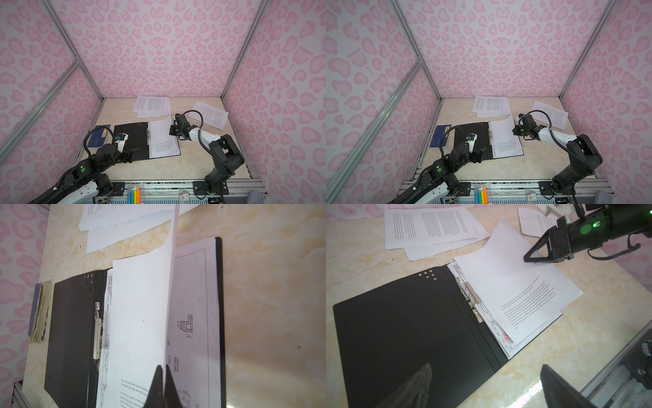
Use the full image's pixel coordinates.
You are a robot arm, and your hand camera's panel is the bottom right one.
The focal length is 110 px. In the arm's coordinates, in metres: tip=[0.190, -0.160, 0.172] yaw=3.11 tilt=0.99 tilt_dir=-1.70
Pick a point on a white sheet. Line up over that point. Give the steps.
White sheet: pixel (502, 274)
Going straight down, the gripper lands at: (472, 373)
Error right in the image: about 0.081 m
Error up in the image: about 0.251 m
Image right, in the arm's axes = (cos(yaw), sin(yaw)) = (cos(3.11), sin(3.11)) = (-1.000, 0.032)
Image up, in the arm's axes = (-sin(yaw), cos(yaw)) = (-0.032, -1.000)
Move = error right * image right + error up * image up = 0.081 * (-1.000, 0.032) + 0.251 * (-0.032, -1.000) = (-0.089, -0.248) m
Goal = tip + move = (0.190, -0.160) + (-0.089, -0.248) = (0.101, -0.408) m
Length of the move = sqrt((-0.089)^2 + (-0.248)^2) = 0.263 m
Lined up before the move (within 0.02 m)? 0.263 >= 0.02, so no
